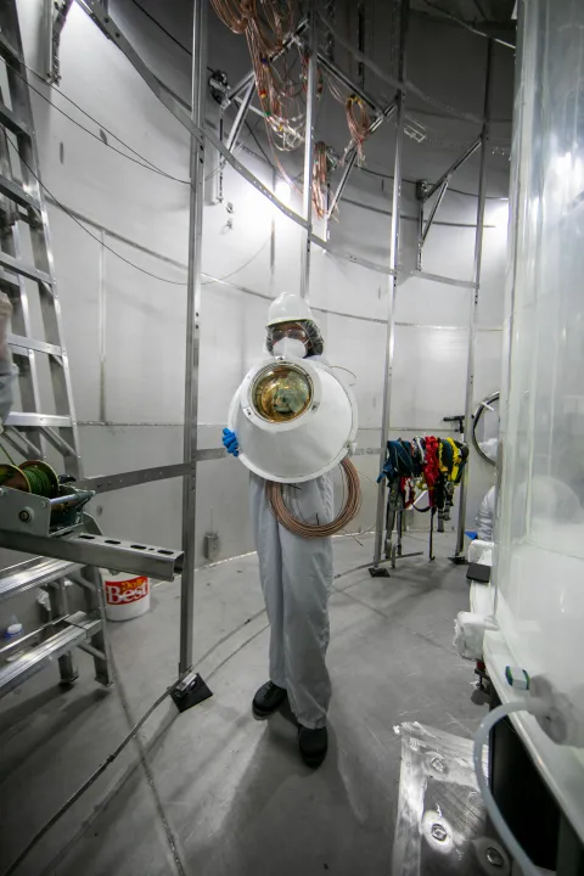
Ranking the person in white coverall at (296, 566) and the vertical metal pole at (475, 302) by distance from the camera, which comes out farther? the vertical metal pole
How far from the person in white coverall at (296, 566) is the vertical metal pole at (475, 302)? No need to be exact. 300 centimeters
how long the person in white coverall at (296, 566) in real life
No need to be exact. 175 centimeters
